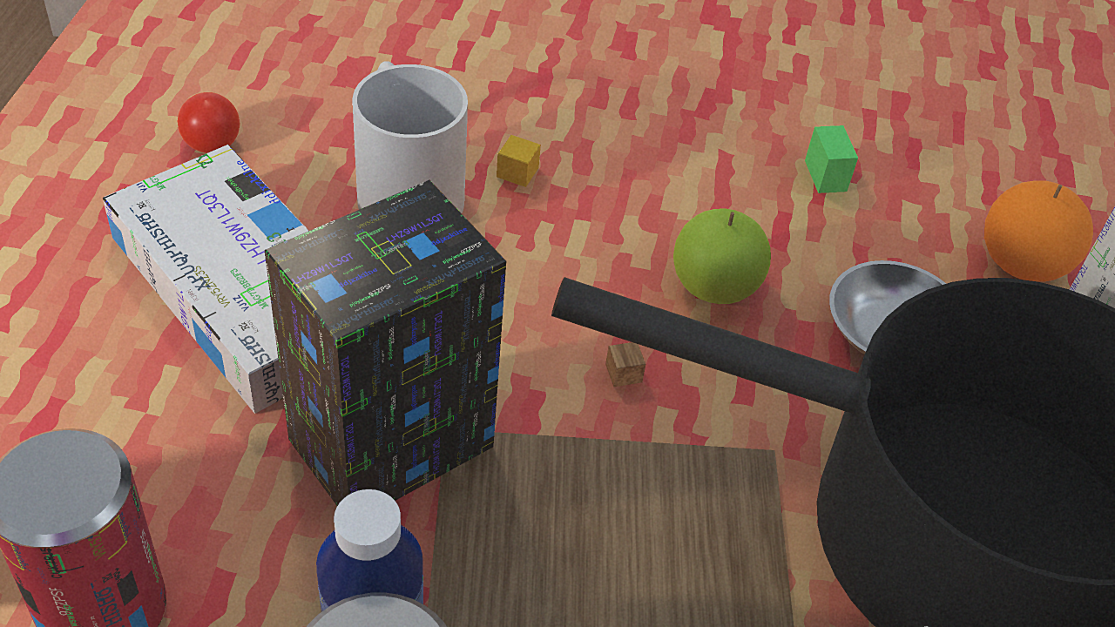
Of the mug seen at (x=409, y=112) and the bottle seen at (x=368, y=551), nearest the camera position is the bottle.
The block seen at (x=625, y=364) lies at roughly 81 cm from the camera.
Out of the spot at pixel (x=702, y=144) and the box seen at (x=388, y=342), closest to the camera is the box seen at (x=388, y=342).
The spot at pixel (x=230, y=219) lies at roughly 84 cm from the camera.
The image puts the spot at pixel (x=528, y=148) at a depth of 93 cm.
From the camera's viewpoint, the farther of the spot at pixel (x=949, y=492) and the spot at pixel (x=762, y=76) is the spot at pixel (x=762, y=76).
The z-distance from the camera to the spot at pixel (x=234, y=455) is 77 cm.
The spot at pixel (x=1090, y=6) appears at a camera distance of 115 cm.
